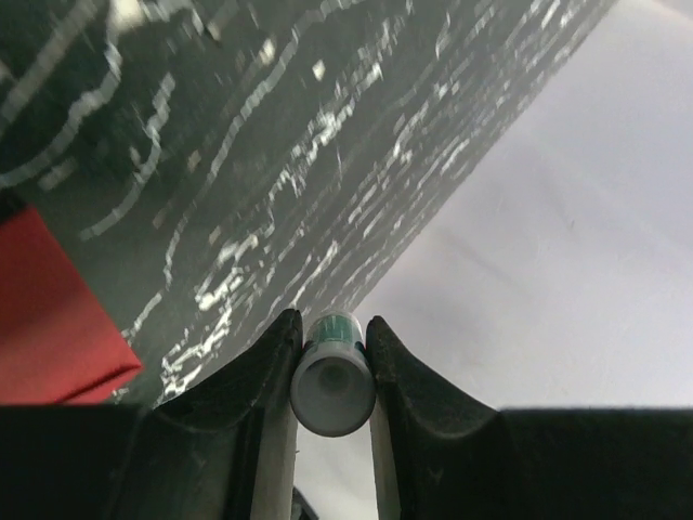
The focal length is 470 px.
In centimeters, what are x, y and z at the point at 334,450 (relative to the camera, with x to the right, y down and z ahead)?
(-2.3, 34.6, 84.6)

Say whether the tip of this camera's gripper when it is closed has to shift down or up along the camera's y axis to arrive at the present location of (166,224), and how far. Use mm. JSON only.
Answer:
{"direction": "up", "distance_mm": 29}

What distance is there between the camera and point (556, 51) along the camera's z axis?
482 millimetres

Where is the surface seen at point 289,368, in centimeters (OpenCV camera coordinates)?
(-1.3, 2.5, 10.8)

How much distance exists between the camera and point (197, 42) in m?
0.088

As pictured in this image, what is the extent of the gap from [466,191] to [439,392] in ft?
2.112

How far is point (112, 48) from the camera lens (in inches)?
2.93

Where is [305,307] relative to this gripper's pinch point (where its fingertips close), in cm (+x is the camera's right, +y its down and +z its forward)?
(-2.9, 2.0, 23.5)

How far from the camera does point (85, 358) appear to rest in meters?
0.135

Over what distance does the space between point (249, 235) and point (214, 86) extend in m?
0.081

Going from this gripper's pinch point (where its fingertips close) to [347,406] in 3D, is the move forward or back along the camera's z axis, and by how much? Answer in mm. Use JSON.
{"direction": "back", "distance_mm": 35}

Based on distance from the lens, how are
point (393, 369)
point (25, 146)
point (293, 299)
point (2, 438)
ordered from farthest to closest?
point (293, 299) → point (393, 369) → point (25, 146) → point (2, 438)

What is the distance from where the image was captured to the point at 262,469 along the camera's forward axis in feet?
0.239

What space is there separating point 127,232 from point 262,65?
0.051m

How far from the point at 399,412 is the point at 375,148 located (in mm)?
170

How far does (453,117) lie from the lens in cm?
31.6

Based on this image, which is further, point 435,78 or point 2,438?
point 435,78

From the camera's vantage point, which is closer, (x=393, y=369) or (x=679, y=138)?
(x=393, y=369)

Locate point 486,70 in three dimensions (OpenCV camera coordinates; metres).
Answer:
(0.089, -0.119, 0.297)

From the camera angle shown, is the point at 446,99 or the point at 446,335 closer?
the point at 446,99

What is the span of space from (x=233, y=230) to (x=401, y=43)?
0.087 meters

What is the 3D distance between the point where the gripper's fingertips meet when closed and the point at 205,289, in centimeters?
5.9

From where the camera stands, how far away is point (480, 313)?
28.13 inches

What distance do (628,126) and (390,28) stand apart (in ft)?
2.004

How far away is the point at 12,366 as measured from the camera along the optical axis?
109 mm

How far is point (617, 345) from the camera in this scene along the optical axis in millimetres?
664

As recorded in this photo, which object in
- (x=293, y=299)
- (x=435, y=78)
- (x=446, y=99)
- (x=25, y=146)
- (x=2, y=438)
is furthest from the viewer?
(x=293, y=299)
